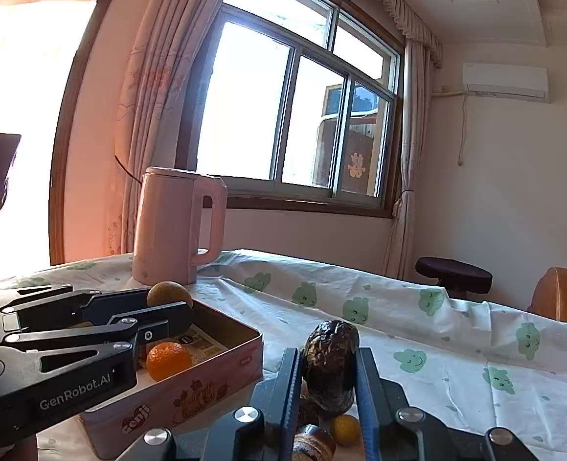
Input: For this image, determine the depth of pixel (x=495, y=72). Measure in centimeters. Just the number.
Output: 182.9
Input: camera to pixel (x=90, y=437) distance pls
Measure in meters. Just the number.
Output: 0.139
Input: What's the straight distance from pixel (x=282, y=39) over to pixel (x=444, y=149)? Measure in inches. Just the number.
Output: 66.7
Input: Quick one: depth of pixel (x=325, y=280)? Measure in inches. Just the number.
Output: 20.0
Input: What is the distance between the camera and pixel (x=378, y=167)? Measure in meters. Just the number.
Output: 2.352
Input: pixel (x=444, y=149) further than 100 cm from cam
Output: Yes.
